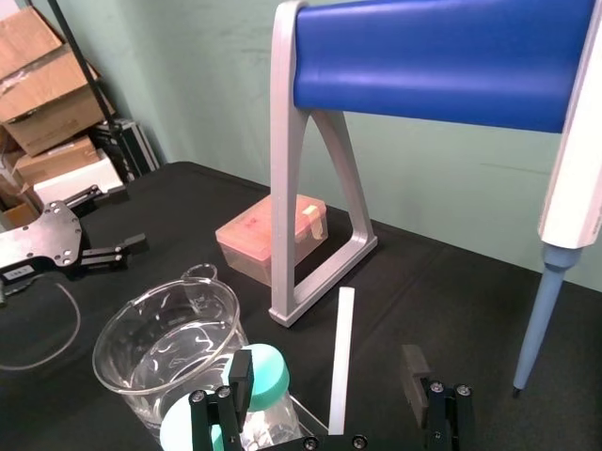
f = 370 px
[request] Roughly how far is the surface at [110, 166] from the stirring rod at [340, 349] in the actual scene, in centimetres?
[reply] 159.5
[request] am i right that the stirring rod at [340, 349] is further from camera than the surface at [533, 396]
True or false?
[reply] False.
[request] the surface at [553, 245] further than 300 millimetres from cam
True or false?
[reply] False.
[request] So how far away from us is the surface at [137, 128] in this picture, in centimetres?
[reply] 147.6
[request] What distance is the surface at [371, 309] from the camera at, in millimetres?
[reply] 377
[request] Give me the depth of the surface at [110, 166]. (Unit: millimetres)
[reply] 1506
